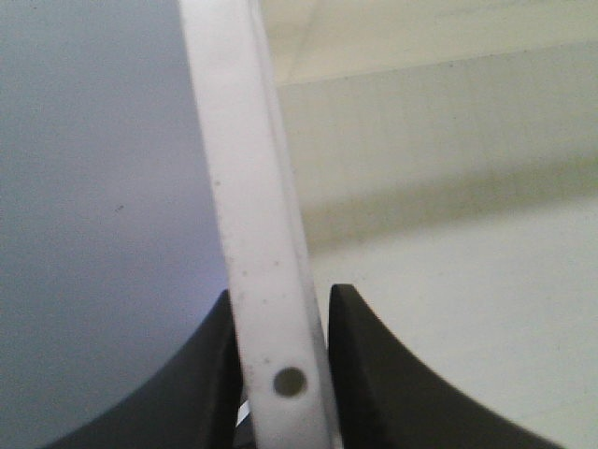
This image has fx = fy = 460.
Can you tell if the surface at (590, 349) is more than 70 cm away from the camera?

no

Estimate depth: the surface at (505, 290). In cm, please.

about 30.5 cm

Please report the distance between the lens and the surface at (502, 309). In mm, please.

about 302 mm

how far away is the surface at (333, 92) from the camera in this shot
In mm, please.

about 316 mm

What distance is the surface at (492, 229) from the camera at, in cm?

about 31.0 cm

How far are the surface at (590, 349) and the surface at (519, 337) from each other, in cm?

about 5.0 cm

